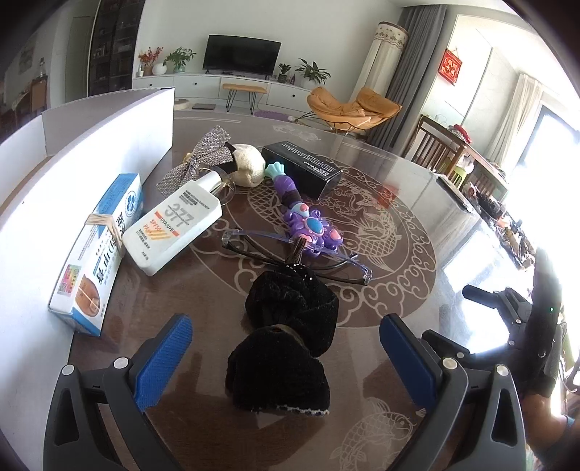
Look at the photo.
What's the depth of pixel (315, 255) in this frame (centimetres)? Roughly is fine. Pixel (315, 255) sits about 19 cm away.
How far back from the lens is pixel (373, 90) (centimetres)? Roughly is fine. Estimated at 201 cm.
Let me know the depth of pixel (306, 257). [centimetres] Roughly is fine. Around 20 cm.
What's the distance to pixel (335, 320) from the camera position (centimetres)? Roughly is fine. It's 13 cm away.
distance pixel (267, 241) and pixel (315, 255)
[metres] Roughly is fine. I'd say 0.05 m.
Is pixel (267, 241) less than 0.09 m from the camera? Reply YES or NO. NO.
